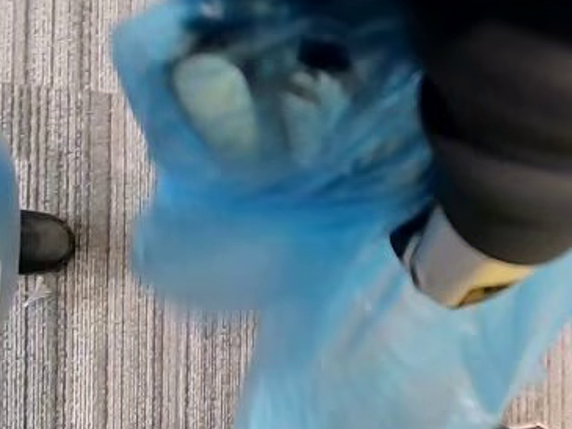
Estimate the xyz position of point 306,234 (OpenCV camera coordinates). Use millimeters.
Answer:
(5, 5, 122)

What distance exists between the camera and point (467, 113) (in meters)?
0.062

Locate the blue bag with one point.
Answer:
(340,376)

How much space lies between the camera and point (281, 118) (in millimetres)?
102

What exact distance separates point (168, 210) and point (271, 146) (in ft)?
0.119

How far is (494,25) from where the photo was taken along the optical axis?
2.18 inches

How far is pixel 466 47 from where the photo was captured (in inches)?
2.32

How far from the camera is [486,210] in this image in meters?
0.073

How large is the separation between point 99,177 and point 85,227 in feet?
0.192

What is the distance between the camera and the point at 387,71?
0.298 feet

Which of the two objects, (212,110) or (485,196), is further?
(212,110)

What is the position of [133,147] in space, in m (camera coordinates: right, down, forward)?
(-0.169, -0.075, 0.602)

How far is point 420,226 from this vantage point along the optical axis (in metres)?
0.105

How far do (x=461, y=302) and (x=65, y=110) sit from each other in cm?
57.5

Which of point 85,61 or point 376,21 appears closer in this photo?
point 376,21

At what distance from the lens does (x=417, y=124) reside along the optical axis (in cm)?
9.4

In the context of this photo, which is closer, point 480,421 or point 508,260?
point 508,260

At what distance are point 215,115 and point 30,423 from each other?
1.931ft
